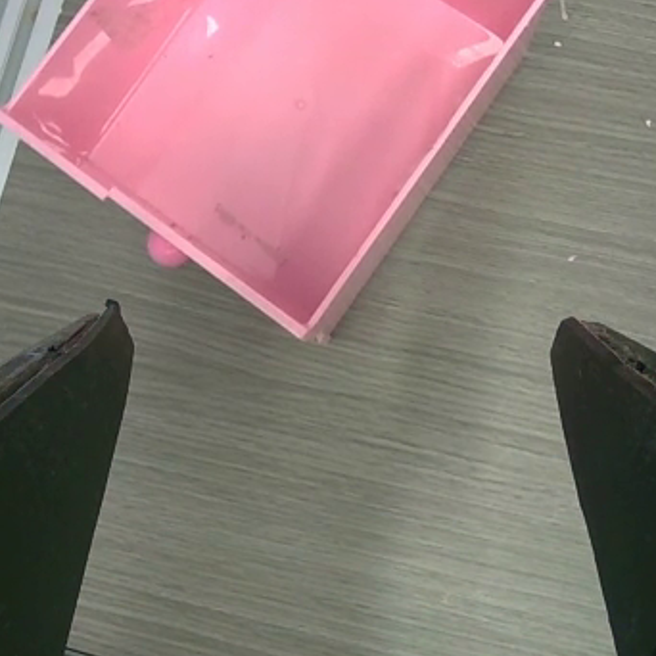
Projected onto the approach axis, the distance from the fingertips to the pink tray at column 286, row 89 comes to 20.1 cm.
The pink tray at column 286, row 89 is positioned to the gripper's left.
